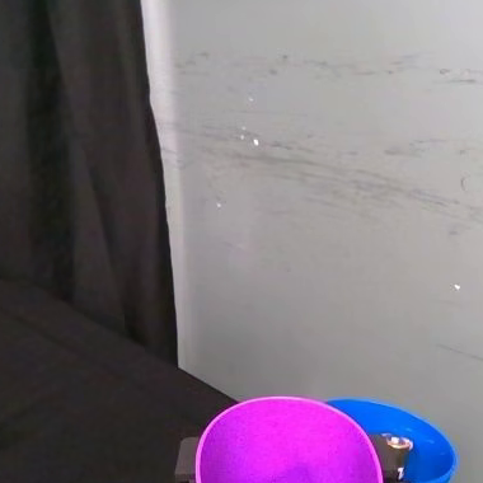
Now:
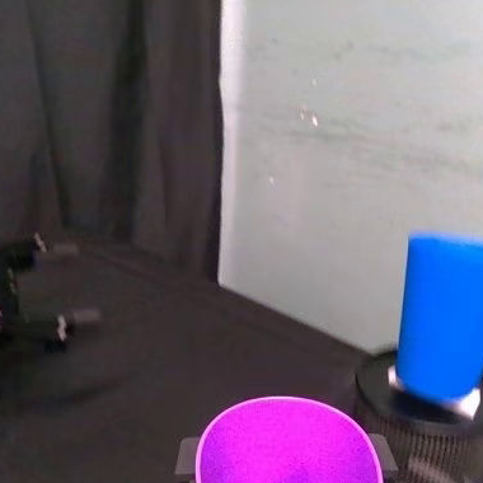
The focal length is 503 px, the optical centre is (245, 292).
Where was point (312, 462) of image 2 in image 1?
moved
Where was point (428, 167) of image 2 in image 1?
[381, 194]
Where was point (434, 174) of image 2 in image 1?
[387, 202]
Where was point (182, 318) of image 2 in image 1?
[100, 408]
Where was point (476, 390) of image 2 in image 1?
out of view
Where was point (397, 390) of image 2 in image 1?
out of view
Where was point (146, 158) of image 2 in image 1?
[78, 193]
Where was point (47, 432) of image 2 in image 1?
out of view
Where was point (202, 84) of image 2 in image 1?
[131, 107]
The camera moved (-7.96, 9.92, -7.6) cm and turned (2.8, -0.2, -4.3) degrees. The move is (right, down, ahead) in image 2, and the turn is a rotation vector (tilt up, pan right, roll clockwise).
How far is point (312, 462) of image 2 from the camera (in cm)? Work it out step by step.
Same point in image 1: it moved, so can't triangulate
Estimated depth ≈ 16.4 cm
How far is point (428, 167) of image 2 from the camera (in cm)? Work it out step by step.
Same point in image 1: (381, 194)
Lens distortion: small
Without the rotation = (381, 194) rotated by (-2.8, 0.2, 4.3) degrees = (388, 230)
Parallax in y = 230 - 167 = 63 px
Pixels from centre = 230 - 292 = -62 px
Depth = (focal length · move down - pixels from centre · move ahead) / parallax = (503 · 9.92 - (-62) · (-7.6)) / 63 = (4989.76 - 471.2) / 63 = 4518.56 / 63 = 71.7 cm
